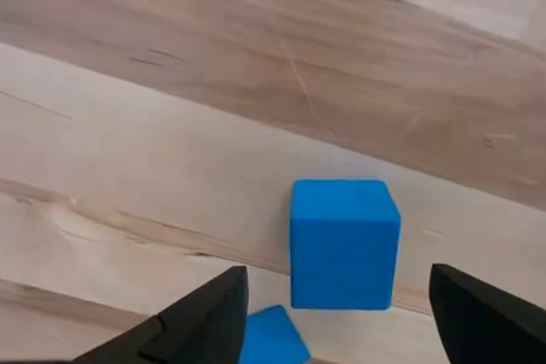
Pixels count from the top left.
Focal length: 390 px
Operator: In the image, going from the blue cube at <344, 242> to the small blue wedge at <265, 347>, is the direction up or down?
1: up
2: down
Robot: 2
Operator: Tell me: is the small blue wedge at <265, 347> closer to or farther from the camera than the blue cube at <344, 242>?
1: closer
2: farther
Robot: 2
Operator: In the camera image, which side of the small blue wedge at <265, 347> is the hand on: right or left?
1: left
2: right
Robot: 2
